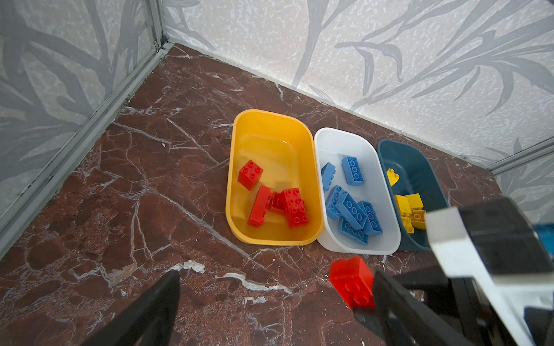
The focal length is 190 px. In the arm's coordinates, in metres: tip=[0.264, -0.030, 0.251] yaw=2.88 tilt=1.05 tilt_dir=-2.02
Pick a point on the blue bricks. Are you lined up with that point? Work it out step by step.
Blue bricks: pixel (351, 206)
Going straight down, the gripper lands at: (225, 296)
Error right in the picture ≈ 0.221 m
Error up in the picture ≈ 0.140 m
Picture right, in the arm's axes = (cos(yaw), sin(yaw)) = (cos(2.88), sin(2.88)) = (-0.966, 0.259)
Picture up, in the arm's axes = (-sin(yaw), cos(yaw)) = (-0.259, -0.966)
Move = error right * picture right + error up * picture up = 0.221 * (-0.966, 0.259) + 0.140 * (-0.259, -0.966) = (-0.250, -0.078) m
New position = tip + move = (0.264, -0.030) + (-0.250, -0.078) = (0.014, -0.108) m
Distance to move = sqrt((-0.250)^2 + (-0.078)^2) = 0.262 m
Lined up (within 0.02 m)? 0.262 >= 0.02, so no
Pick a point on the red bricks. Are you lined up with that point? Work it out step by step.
Red bricks: pixel (278, 203)
Going straight down, the gripper lands at: (225, 296)
Error right in the picture ≈ 0.080 m
Error up in the picture ≈ 0.139 m
Picture right, in the arm's axes = (cos(yaw), sin(yaw)) = (cos(2.88), sin(2.88)) = (-0.966, 0.259)
Picture up, in the arm's axes = (-sin(yaw), cos(yaw)) = (-0.259, -0.966)
Move = error right * picture right + error up * picture up = 0.080 * (-0.966, 0.259) + 0.139 * (-0.259, -0.966) = (-0.113, -0.114) m
New position = tip + move = (0.264, -0.030) + (-0.113, -0.114) = (0.151, -0.144) m
Distance to move = sqrt((-0.113)^2 + (-0.114)^2) = 0.161 m
Lined up (within 0.02 m)? 0.161 >= 0.02, so no
